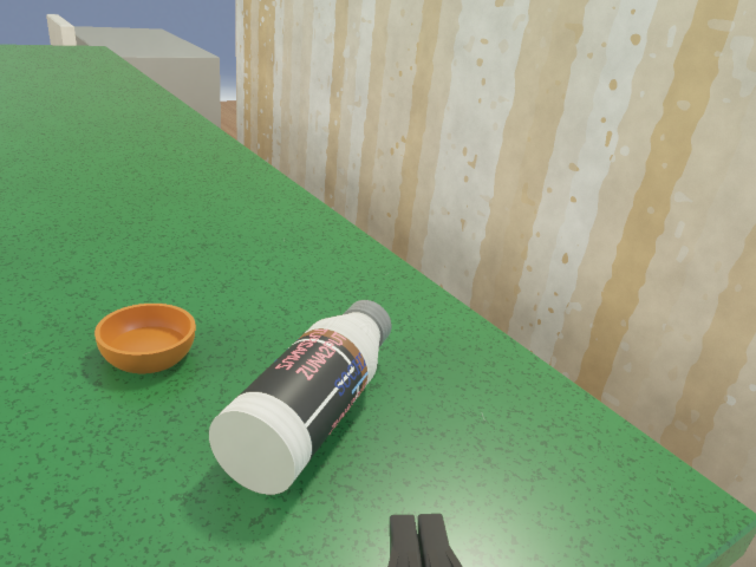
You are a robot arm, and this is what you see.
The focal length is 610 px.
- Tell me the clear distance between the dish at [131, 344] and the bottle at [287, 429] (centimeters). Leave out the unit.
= 6
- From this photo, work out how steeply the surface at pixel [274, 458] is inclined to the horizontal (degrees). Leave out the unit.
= 90
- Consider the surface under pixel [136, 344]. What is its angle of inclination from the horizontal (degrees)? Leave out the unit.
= 0
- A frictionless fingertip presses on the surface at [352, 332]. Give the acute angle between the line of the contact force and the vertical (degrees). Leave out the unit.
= 22
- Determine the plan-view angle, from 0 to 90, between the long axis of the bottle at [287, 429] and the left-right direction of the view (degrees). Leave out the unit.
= 67
